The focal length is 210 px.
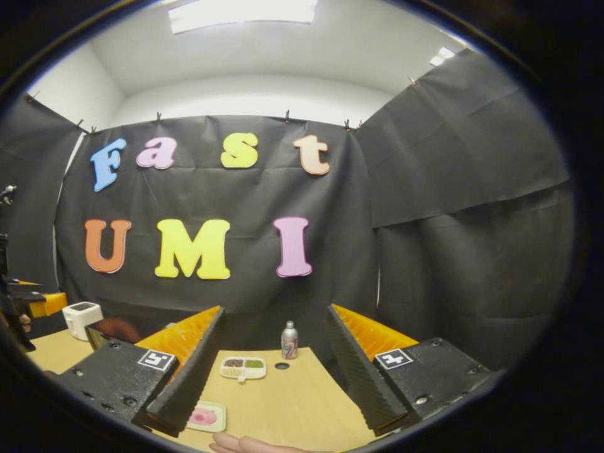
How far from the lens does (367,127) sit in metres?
1.05

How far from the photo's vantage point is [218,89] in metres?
1.07

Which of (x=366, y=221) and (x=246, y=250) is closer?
(x=246, y=250)

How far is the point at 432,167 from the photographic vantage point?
68.5cm

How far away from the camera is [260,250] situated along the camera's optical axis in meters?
0.90

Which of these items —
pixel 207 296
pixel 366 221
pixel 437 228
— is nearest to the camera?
pixel 437 228

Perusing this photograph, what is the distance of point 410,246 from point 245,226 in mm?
769

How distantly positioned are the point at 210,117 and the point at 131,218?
793 millimetres

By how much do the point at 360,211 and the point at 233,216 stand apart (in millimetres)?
657

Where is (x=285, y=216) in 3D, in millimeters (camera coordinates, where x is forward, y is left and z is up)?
(968, 79, 53)

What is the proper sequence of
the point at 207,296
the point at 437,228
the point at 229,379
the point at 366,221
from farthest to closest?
the point at 366,221, the point at 207,296, the point at 437,228, the point at 229,379

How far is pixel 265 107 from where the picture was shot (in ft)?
3.70

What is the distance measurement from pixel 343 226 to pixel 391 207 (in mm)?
269

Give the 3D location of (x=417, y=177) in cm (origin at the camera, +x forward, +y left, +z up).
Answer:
(77.0, -51.8, 24.1)

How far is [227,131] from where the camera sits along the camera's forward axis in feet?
3.18

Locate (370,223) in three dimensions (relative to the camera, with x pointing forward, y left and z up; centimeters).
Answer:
(106.7, -37.9, 2.2)

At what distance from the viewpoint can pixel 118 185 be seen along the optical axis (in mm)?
700

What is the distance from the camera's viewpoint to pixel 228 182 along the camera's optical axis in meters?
0.92

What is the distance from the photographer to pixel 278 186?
0.97m

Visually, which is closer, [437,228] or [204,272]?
[437,228]

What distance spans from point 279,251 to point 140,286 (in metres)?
0.71

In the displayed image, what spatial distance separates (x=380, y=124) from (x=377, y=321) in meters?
1.22

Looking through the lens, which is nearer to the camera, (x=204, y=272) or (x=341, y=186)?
(x=204, y=272)
